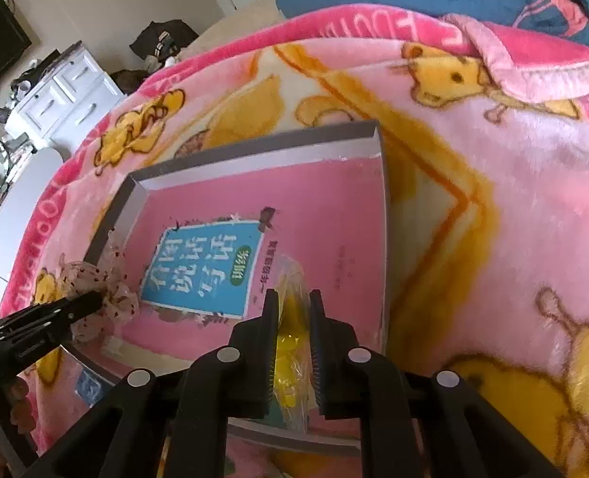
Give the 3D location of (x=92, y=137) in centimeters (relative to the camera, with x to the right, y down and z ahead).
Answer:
(-44.8, -22.0, 49.9)

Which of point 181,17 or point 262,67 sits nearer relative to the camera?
point 262,67

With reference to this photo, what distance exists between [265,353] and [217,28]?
1237 mm

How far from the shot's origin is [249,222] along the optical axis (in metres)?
0.248

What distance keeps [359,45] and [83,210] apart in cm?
50.6

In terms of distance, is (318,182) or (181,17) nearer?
(318,182)

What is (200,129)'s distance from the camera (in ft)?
1.252

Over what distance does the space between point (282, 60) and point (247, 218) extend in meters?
0.282

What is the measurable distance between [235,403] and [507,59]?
36.9 centimetres

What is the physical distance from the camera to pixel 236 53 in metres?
0.463

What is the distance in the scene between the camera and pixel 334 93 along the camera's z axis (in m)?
0.305

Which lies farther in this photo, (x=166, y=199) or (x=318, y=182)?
(x=166, y=199)

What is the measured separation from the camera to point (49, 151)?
89.1cm

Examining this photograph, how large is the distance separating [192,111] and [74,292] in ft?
1.156

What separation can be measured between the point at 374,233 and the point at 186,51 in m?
1.037

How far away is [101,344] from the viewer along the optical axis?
23.4 cm

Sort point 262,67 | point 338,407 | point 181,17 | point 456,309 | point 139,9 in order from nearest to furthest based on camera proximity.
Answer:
1. point 338,407
2. point 456,309
3. point 262,67
4. point 139,9
5. point 181,17

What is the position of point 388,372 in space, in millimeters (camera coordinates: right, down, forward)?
(24, 35, 67)

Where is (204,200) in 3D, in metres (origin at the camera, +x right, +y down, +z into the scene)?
(-0.094, -0.040, 0.290)

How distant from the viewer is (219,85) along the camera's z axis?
0.442 meters

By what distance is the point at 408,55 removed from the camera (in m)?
0.286

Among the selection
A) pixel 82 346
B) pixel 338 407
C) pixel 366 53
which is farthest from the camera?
pixel 366 53

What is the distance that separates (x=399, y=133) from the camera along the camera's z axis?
24.2cm
